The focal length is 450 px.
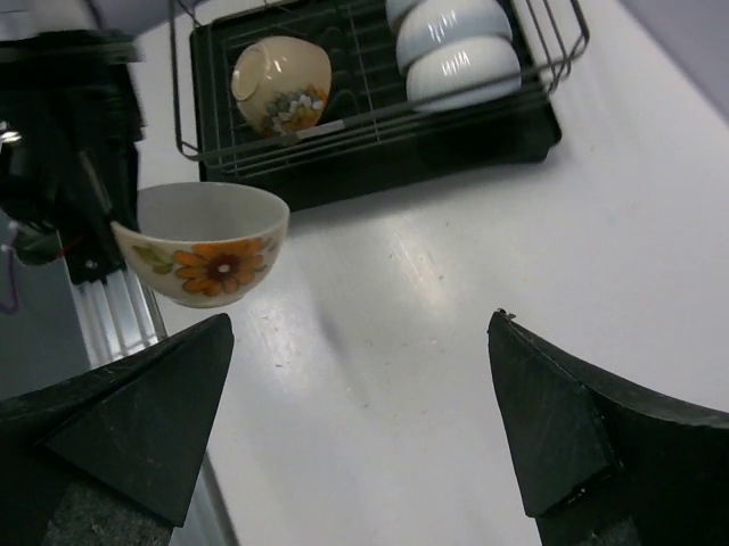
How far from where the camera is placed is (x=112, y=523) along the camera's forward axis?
84 mm

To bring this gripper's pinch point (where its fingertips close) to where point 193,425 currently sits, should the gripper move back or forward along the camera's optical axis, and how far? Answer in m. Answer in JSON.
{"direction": "back", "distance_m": 0.031}

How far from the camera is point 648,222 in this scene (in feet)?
1.599

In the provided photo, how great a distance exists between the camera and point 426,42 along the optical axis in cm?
42.4

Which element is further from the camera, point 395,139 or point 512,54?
point 395,139

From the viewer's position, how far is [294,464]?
18.76 inches

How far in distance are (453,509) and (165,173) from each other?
539 mm

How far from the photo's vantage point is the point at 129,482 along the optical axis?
0.088 metres

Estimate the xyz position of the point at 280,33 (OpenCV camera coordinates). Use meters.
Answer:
(-0.124, -0.317, 0.594)

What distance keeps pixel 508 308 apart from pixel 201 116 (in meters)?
0.445

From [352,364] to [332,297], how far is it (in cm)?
8.1

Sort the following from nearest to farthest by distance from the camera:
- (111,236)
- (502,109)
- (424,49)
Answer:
(111,236)
(424,49)
(502,109)

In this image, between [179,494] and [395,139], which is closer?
[179,494]

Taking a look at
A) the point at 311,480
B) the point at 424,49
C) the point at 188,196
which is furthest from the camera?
the point at 311,480

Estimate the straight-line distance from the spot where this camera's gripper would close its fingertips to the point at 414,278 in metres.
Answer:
0.365

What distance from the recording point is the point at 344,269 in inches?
20.73

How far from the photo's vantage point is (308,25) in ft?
1.942

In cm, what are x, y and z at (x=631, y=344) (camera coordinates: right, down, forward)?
(26.5, 7.5, 45.7)

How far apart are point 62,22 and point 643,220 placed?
0.531 meters

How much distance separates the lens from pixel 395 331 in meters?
0.498

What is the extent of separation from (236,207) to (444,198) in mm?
271

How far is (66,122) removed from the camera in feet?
0.767

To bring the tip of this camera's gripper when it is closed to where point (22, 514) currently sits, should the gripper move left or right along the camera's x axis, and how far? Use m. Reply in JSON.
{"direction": "left", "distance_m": 0.046}

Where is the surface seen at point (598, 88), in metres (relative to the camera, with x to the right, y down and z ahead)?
(0.272, -0.222, 0.538)

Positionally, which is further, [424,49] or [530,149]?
[530,149]

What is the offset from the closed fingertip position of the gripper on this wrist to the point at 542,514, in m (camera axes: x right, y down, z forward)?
(0.044, 0.037, -0.049)
